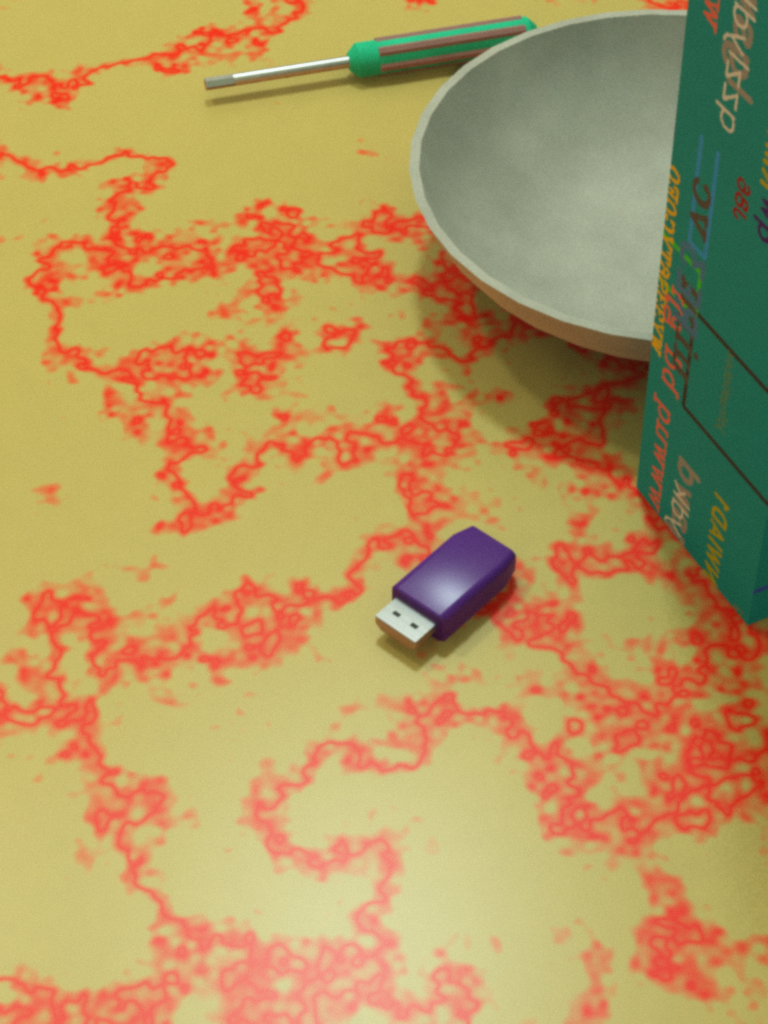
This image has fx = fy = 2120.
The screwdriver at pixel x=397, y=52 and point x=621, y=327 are 150 millimetres apart.
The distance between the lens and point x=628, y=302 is 647 millimetres.
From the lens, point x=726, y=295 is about 512 millimetres away.
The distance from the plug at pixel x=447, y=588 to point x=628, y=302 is 134 millimetres.
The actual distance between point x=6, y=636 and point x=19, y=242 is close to 164 millimetres.
